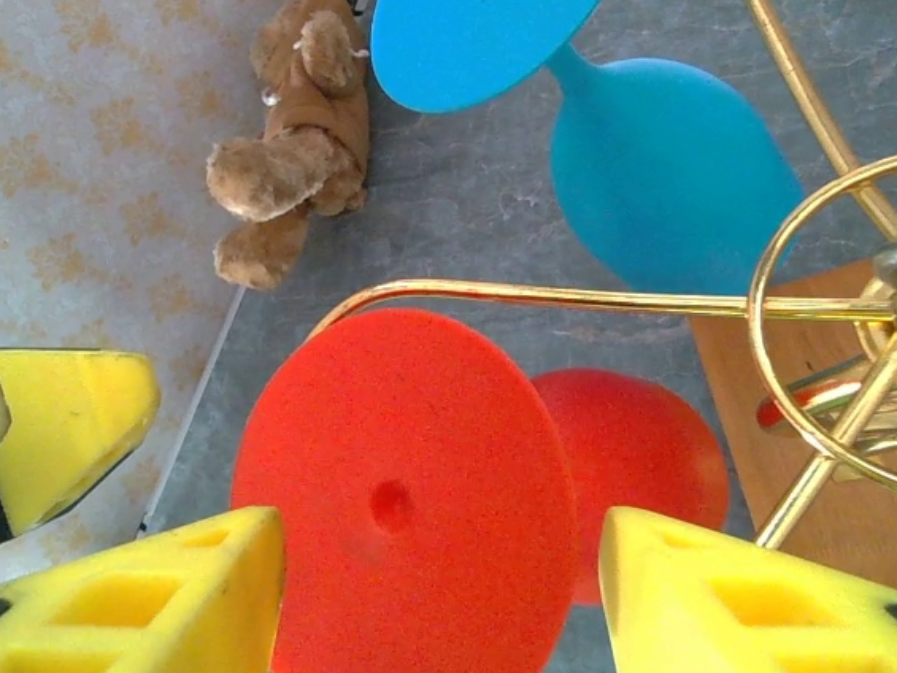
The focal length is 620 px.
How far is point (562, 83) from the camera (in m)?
0.187
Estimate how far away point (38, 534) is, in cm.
64.7
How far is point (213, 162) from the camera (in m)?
0.463
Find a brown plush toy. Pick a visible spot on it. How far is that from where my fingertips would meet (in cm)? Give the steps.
Where the fingertips would meet: at (444, 536), depth ≈ 9.3 cm
Brown plush toy: at (305, 165), depth ≈ 51.4 cm
Ahead = object depth - fingertip depth = 51.4 - 9.3 = 42.1 cm
Right of the fingertips ≈ -11.3 cm
Down from the fingertips ≈ -14.9 cm
Straight-line distance = √(ahead² + right² + down²) = √(42.1² + (-11.3)² + (-14.9)²) = 46.1 cm
